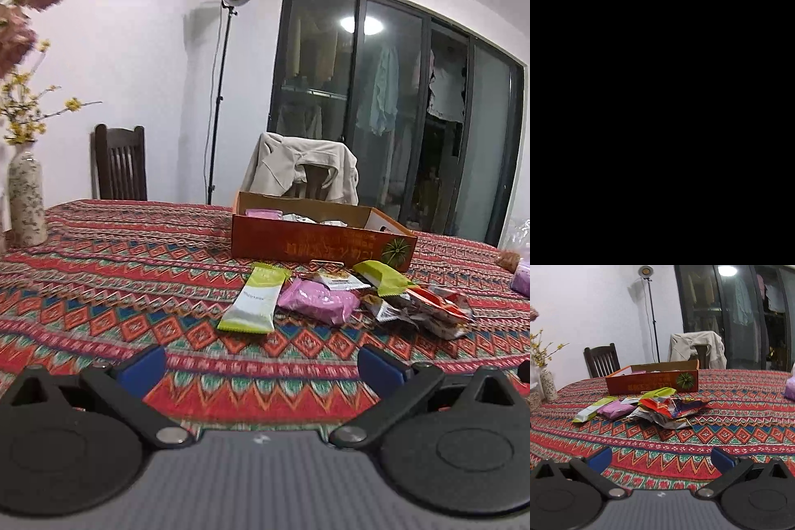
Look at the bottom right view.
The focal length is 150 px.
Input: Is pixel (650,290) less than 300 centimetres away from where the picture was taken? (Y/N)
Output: Y
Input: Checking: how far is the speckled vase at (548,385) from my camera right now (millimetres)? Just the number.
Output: 596
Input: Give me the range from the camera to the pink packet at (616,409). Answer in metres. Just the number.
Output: 0.359
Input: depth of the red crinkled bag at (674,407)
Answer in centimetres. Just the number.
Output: 26.8
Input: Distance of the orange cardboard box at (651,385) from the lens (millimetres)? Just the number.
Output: 491
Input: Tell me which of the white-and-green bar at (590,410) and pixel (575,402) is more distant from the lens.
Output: pixel (575,402)
